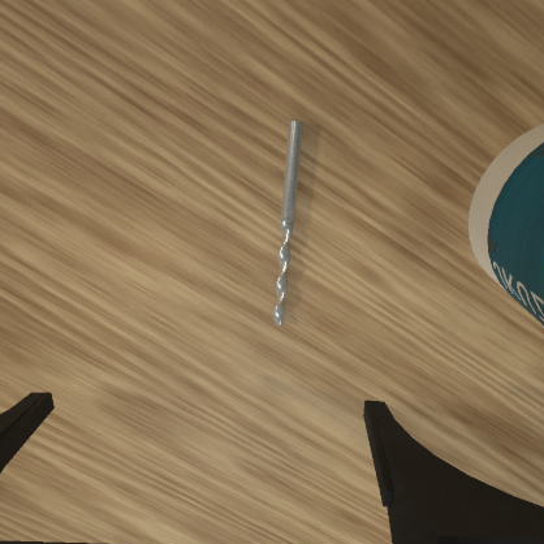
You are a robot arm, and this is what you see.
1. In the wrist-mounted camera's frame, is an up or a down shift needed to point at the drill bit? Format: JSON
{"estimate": "up"}
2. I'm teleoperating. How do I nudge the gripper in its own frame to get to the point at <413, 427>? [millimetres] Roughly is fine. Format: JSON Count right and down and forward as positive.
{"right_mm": 70, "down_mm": 39, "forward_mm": 34}
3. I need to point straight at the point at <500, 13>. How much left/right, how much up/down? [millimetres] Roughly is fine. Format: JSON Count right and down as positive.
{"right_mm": 78, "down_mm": -101}
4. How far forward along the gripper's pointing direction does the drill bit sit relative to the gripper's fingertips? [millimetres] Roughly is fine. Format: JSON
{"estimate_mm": 31}
